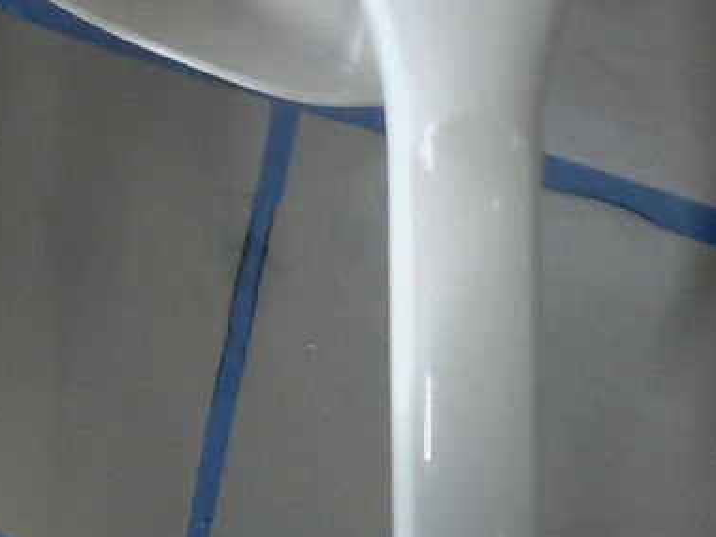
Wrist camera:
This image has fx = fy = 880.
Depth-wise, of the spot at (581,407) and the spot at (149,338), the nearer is the spot at (581,407).
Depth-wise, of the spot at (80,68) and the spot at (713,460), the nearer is the spot at (713,460).
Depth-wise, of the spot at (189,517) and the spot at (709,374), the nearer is the spot at (709,374).
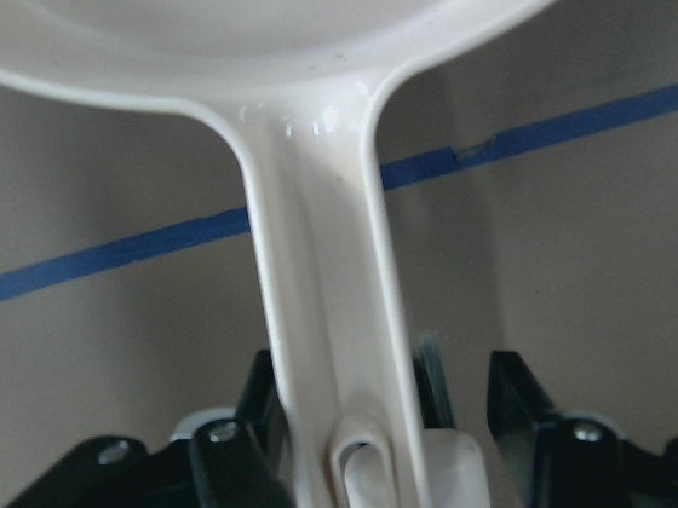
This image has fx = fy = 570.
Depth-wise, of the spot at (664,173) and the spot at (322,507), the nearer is the spot at (322,507).
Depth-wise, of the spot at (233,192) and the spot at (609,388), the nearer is the spot at (233,192).
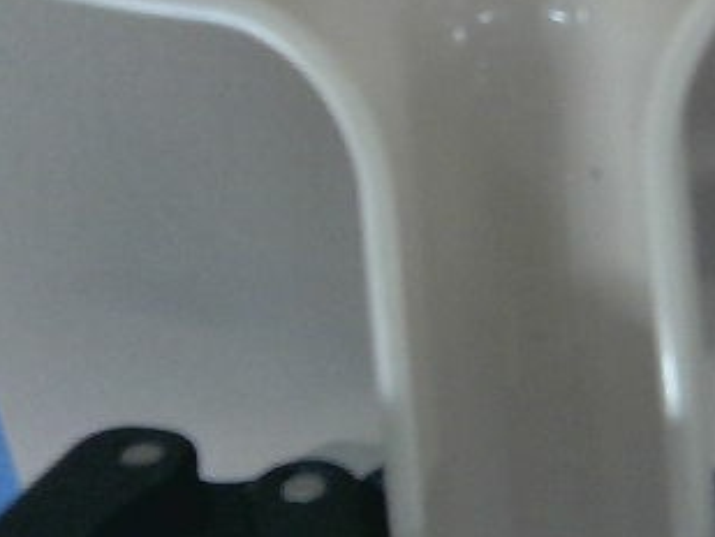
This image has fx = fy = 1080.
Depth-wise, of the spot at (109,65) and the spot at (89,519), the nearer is the spot at (89,519).
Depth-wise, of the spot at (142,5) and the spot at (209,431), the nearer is the spot at (142,5).
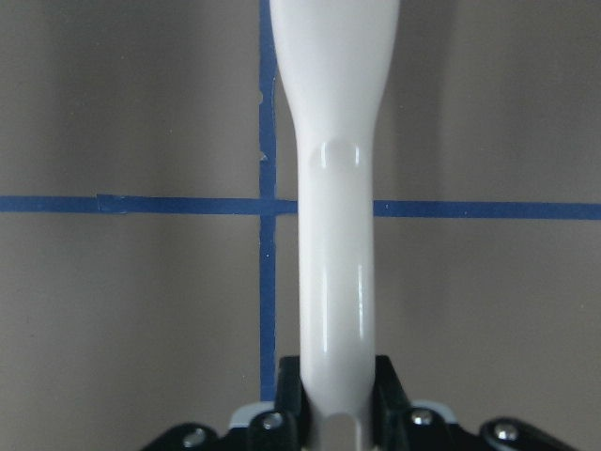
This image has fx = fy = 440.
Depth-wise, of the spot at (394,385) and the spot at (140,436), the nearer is the spot at (394,385).
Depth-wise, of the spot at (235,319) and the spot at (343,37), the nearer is the spot at (343,37).
